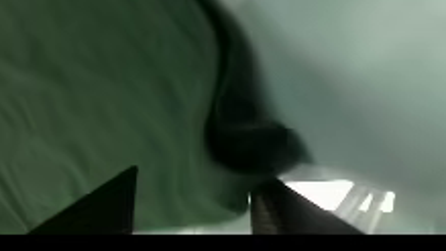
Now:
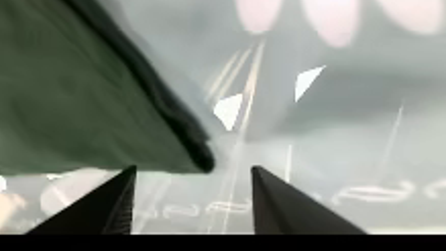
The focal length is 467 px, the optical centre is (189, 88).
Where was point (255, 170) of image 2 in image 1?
on the gripper
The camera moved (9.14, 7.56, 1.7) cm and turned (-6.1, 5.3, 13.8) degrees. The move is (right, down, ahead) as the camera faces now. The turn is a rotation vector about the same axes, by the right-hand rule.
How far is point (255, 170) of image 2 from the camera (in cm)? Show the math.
Match in image 1: it moves with the camera, so can't triangulate
Depth ~ 19.1 cm
